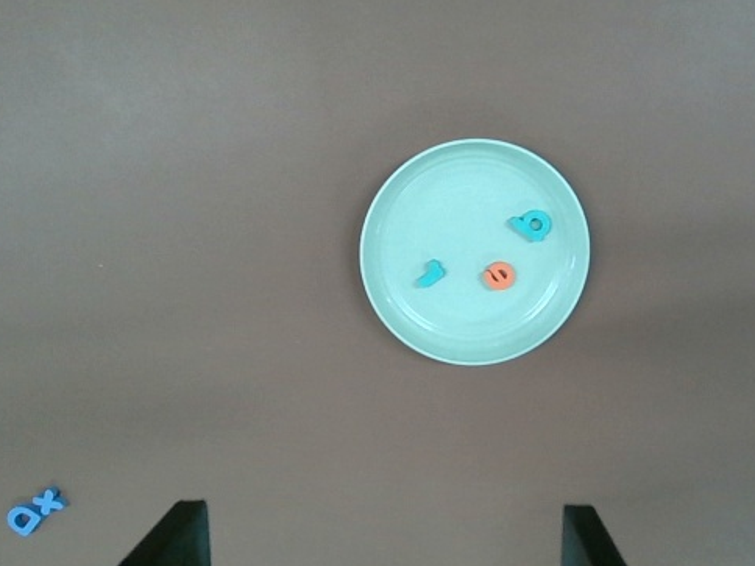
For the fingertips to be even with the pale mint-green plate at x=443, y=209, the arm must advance 38.1 centimetres.
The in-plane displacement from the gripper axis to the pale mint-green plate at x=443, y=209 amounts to 2.5 centimetres to the right and 9.5 centimetres up.
